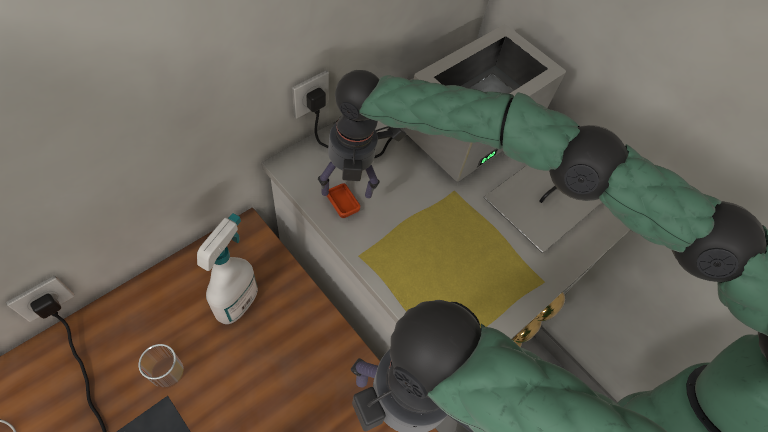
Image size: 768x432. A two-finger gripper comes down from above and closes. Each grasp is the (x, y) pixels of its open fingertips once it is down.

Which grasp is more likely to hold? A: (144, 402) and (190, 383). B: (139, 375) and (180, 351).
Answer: B

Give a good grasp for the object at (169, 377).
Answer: [[146, 387], [184, 353]]

